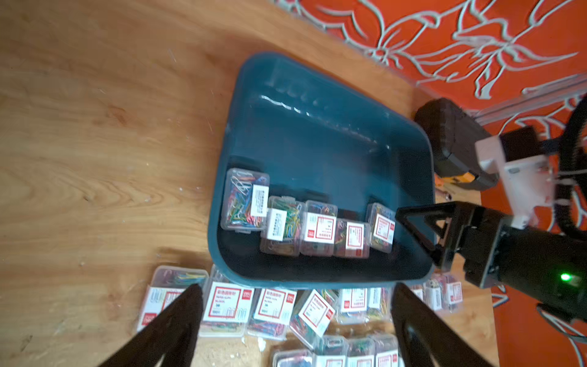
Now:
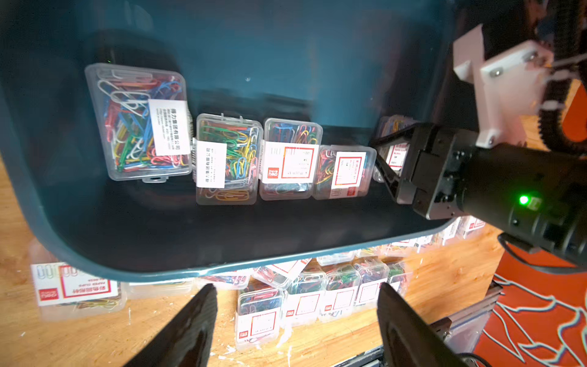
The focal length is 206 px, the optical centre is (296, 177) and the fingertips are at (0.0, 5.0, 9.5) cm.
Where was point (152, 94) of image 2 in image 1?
[253, 183]
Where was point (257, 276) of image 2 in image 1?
[292, 330]
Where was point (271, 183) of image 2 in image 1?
[309, 241]
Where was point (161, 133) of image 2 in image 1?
[255, 203]
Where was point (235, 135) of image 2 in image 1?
[289, 209]
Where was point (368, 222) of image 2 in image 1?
[373, 277]
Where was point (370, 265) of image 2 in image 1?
[381, 335]
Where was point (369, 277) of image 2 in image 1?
[382, 348]
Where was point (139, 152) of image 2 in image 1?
[240, 214]
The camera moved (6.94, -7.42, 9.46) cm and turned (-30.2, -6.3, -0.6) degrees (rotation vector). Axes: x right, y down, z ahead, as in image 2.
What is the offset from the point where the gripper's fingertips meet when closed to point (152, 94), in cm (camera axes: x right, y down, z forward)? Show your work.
Same point in image 1: (253, 183)
Lens distortion: small
With the camera's turn undone = (253, 183) rotated by (30.2, 6.3, 0.6) degrees = (273, 65)
Shift in x = 273 - 152 = 121 px
Pixels from centre = 273 - 296 = -23 px
Depth = (focal length * move right - pixels from centre * move ahead) / shift = (206 * 6.94 - (-23) * 9.46) / 121 = (1429.64 - (-217.58)) / 121 = 1647.22 / 121 = 13.6 cm
Right of the camera: about -9.5 cm
Down from the camera: about -5.2 cm
Offset = (right, down, depth) - fingertips = (-9.5, -5.2, 13.6) - (0.0, 5.0, 9.5) = (-9.5, -10.2, 4.1) cm
Between the fingers? no
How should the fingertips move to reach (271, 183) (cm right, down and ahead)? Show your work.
Same point in image 1: (309, 241)
Lens distortion: small
With the camera's turn undone = (309, 241) rotated by (30.2, 6.3, 0.6) degrees = (332, 130)
Shift in x = 332 - 271 = 61 px
Pixels from centre = 332 - 296 = 36 px
Depth = (focal length * move right - pixels from centre * move ahead) / shift = (206 * 6.94 - 36 * 9.46) / 61 = (1429.64 - 340.56) / 61 = 1089.08 / 61 = 17.9 cm
Right of the camera = (x - centre x) * depth / focal length = (271 - 296) * 17.9 / 206 = -2.2 cm
Down from the camera = (y - centre y) * depth / focal length = (183 - 177) * 17.9 / 206 = 0.5 cm
Offset = (right, down, depth) - fingertips = (-2.2, 0.5, 17.9) - (0.0, 5.0, 9.5) = (-2.2, -4.5, 8.4) cm
Between the fingers? no
